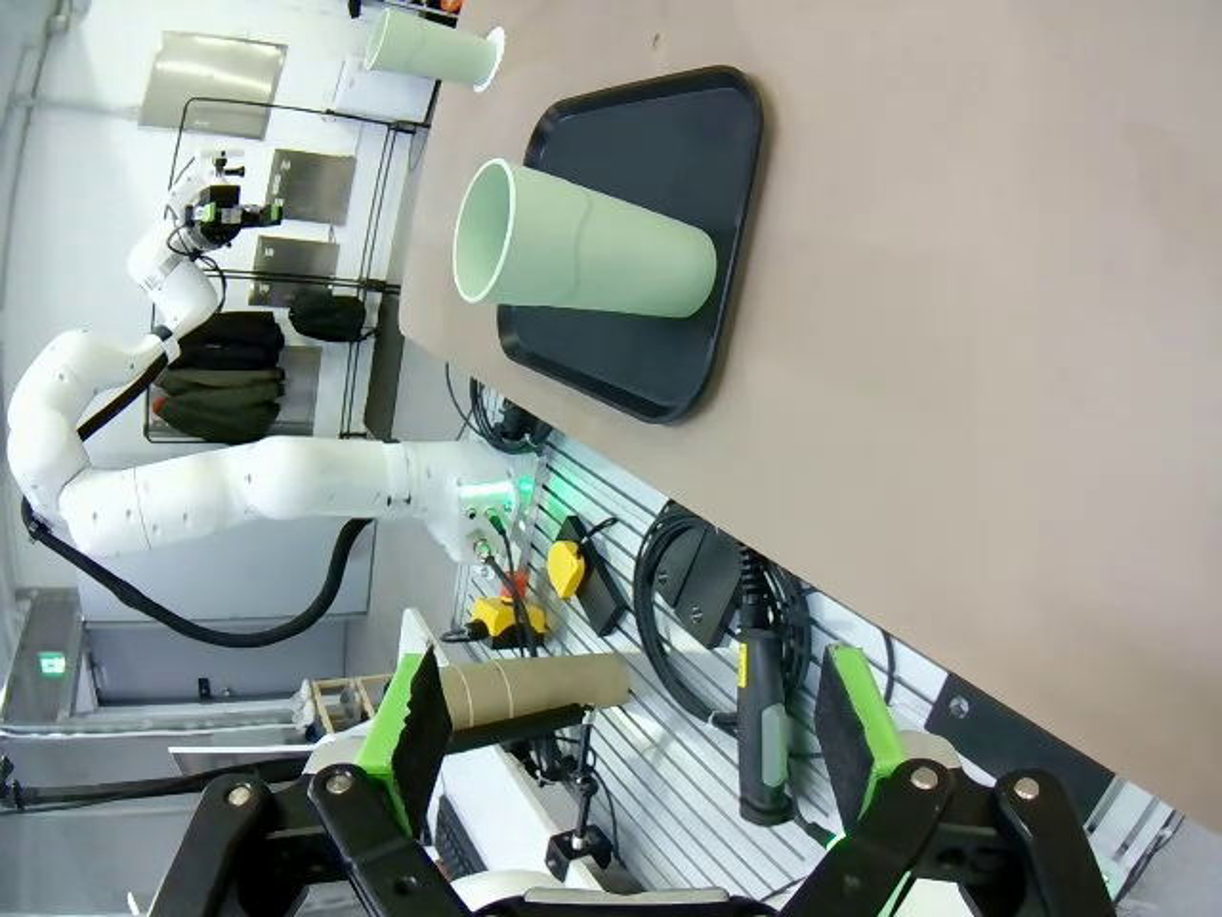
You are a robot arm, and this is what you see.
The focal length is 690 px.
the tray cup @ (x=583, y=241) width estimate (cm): 7.6
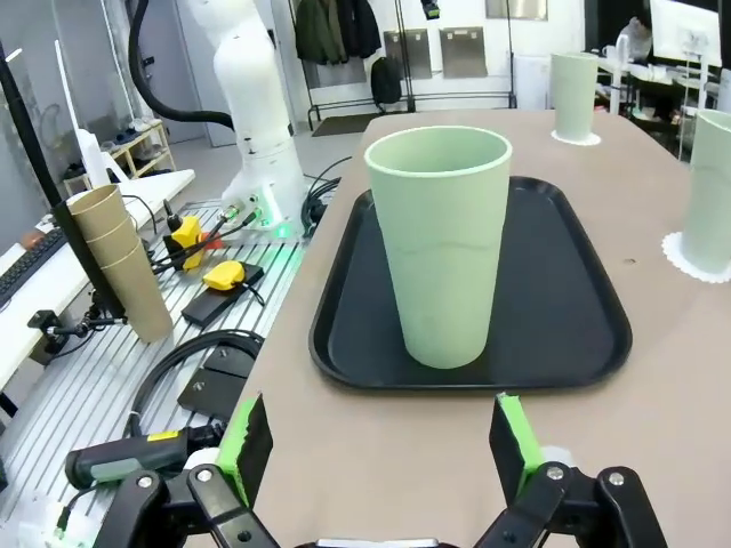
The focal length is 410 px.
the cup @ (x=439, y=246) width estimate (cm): 7.5
